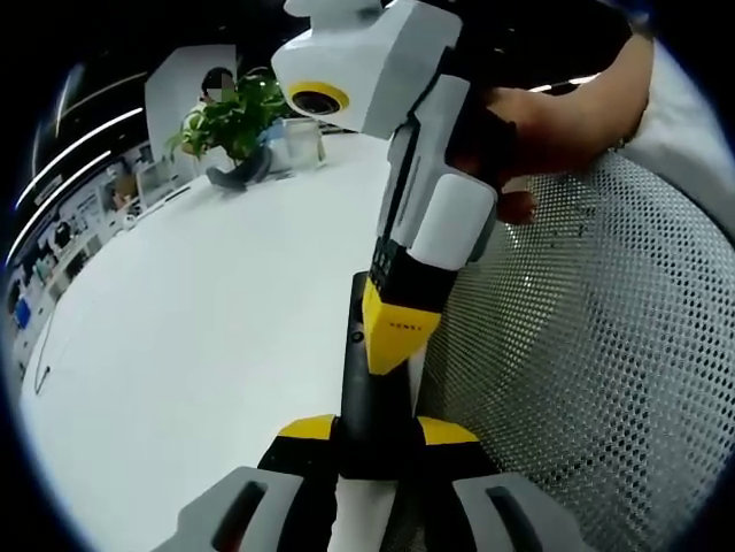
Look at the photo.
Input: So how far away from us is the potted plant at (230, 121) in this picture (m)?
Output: 0.402
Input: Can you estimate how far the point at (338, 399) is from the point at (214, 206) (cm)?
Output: 50.3
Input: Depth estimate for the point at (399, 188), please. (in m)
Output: 0.106
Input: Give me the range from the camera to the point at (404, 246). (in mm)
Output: 75
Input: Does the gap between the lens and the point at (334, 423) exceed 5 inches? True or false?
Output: false
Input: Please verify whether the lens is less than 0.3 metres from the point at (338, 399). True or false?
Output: true
